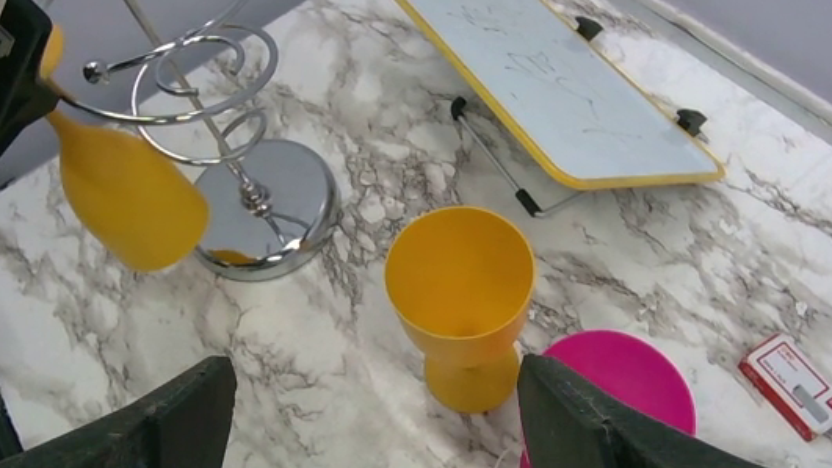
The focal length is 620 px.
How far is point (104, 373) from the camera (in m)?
0.529
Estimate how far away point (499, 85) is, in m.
0.439
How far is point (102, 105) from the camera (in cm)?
68.8
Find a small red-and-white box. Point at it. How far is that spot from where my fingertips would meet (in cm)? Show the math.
Where the fingertips would meet: pixel (375, 366), depth ≈ 14.9 cm
Small red-and-white box: pixel (788, 381), depth ≈ 43.5 cm
Ahead = object depth - fingertip depth = 43.5 - 14.9 = 28.6 cm
Right of the fingertips ≈ 28.1 cm
Down from the fingertips ≈ 4.6 cm
Distance = √(ahead² + right² + down²) = √(28.6² + 28.1² + 4.6²) = 40.4 cm
